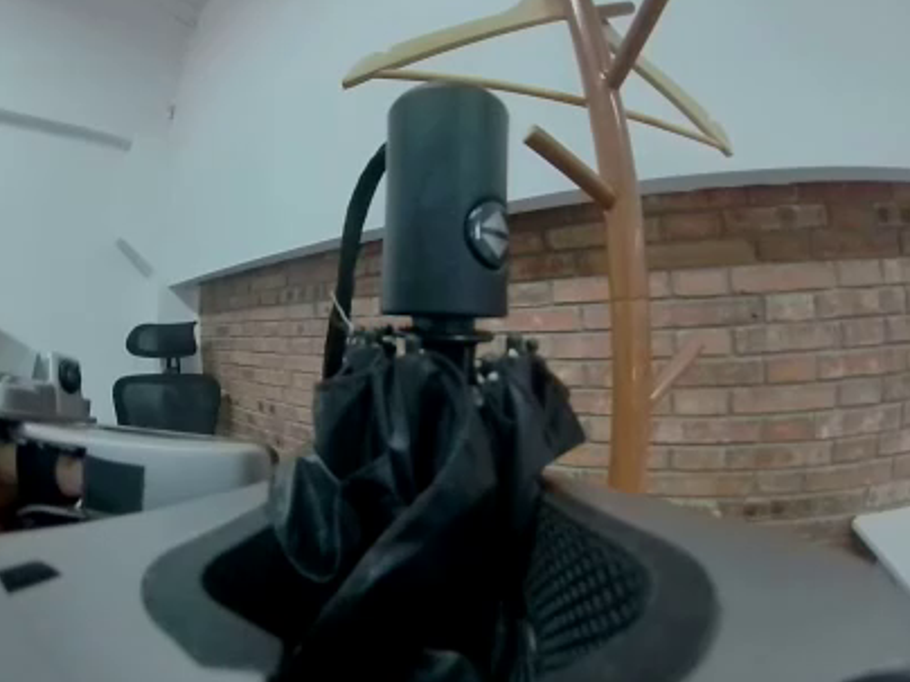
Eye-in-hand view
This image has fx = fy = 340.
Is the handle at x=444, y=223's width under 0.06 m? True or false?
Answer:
True
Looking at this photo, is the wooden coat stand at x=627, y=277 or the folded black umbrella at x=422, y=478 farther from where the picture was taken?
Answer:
The wooden coat stand
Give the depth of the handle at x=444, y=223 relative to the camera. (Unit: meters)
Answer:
~0.093 m
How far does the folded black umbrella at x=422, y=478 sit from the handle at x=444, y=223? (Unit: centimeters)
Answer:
~6.7 cm
